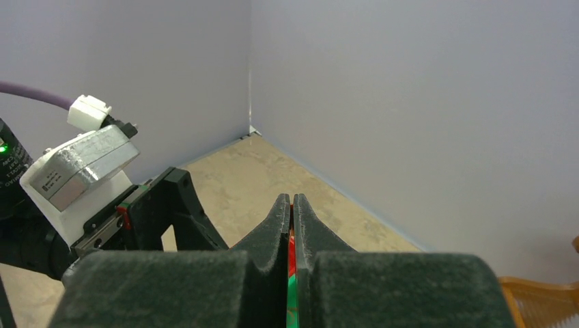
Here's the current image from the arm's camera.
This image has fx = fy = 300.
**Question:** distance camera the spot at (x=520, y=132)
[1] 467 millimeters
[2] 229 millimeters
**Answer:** 1

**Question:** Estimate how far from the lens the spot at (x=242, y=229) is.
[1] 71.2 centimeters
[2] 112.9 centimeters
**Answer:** 1

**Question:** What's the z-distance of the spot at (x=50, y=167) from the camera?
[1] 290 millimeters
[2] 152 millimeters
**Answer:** 2

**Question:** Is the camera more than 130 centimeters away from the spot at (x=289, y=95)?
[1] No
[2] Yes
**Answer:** 1

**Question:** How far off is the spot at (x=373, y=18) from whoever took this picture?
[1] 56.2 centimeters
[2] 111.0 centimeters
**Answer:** 1

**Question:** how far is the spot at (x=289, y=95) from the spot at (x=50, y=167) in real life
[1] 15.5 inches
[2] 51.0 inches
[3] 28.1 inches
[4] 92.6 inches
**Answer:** 3

